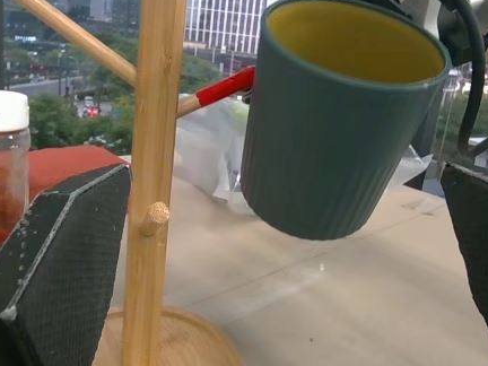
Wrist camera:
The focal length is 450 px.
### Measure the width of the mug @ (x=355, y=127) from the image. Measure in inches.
2.9 in.

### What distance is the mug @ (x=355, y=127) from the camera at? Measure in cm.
17.8 cm.

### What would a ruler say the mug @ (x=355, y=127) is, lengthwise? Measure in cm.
11.3 cm.

